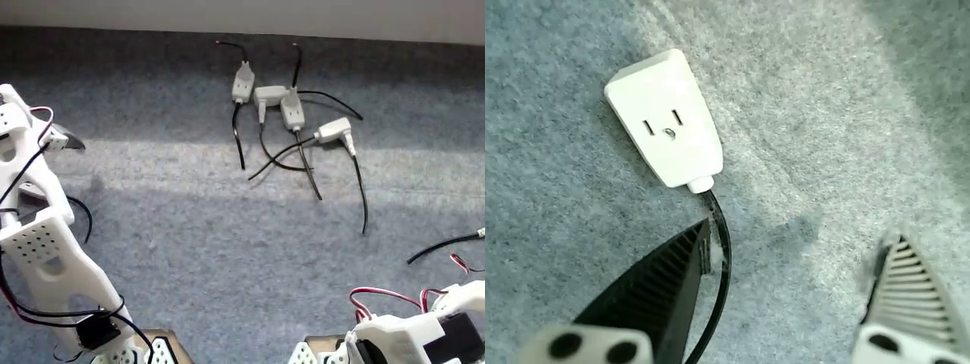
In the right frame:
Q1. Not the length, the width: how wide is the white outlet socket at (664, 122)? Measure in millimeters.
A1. 32

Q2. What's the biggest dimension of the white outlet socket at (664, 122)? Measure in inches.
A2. 2.3

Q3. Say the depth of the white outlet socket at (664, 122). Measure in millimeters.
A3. 130

